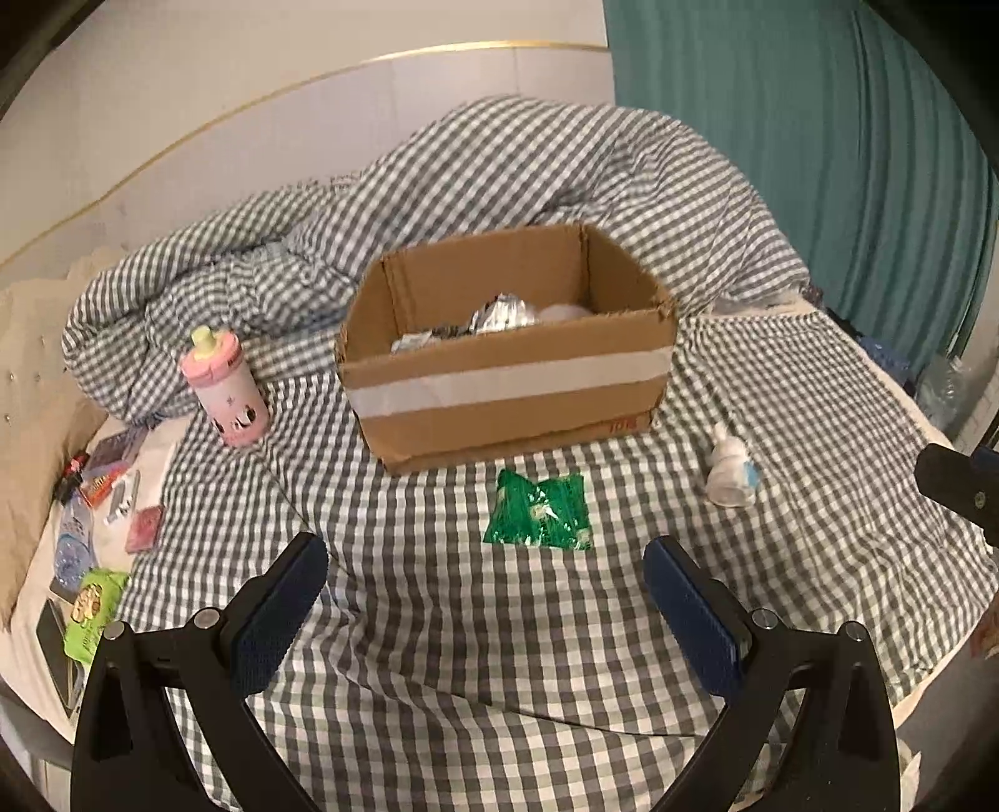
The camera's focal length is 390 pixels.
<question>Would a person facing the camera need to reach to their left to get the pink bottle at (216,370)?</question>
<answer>no</answer>
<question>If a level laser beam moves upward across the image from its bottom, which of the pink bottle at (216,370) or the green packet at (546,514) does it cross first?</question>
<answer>the green packet</answer>
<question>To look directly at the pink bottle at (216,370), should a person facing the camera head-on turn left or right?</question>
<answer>right</answer>
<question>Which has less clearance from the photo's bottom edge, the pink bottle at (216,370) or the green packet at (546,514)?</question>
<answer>the green packet</answer>
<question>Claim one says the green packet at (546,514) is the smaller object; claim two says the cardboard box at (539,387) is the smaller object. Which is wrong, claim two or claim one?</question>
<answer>claim two</answer>
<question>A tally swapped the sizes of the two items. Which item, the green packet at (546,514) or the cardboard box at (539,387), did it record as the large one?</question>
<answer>the green packet</answer>
